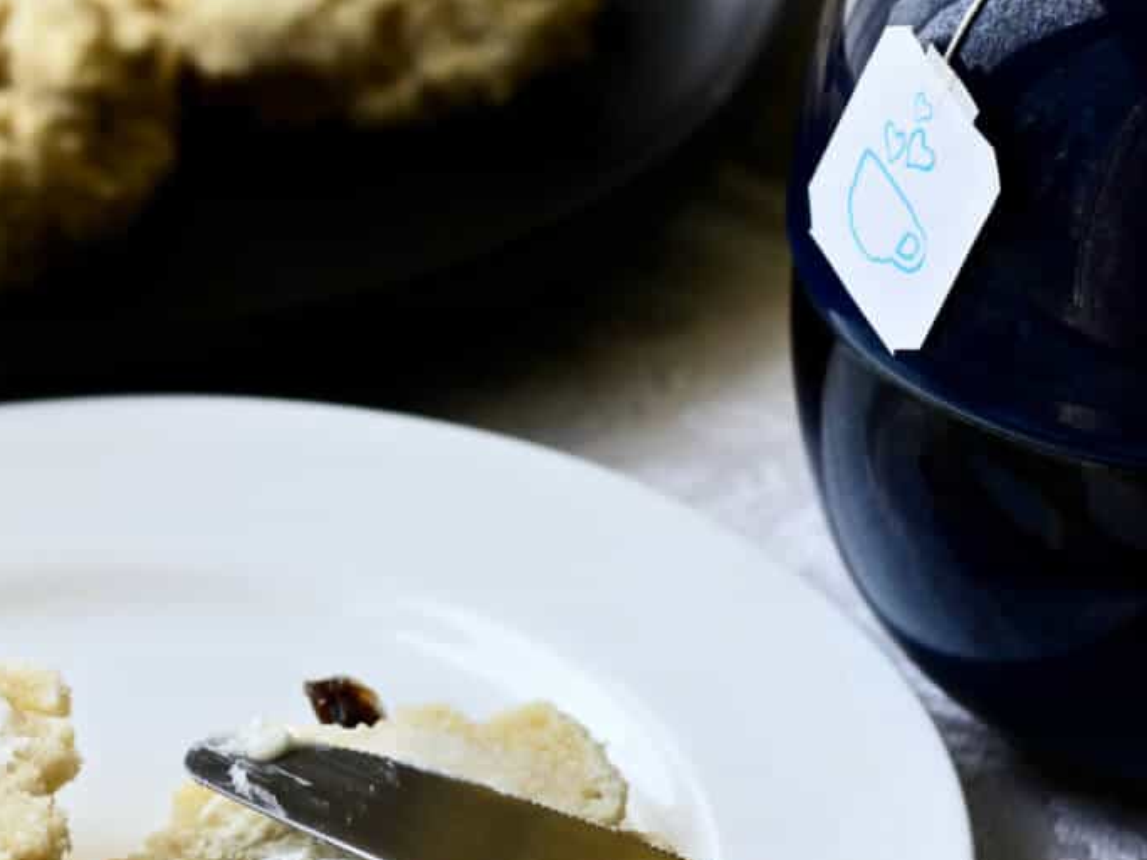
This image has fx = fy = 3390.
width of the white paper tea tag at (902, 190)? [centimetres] That'd be about 2.3 cm.
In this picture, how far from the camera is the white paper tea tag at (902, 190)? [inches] That's 16.4 in.
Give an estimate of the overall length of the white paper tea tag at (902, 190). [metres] My estimate is 0.039 m.
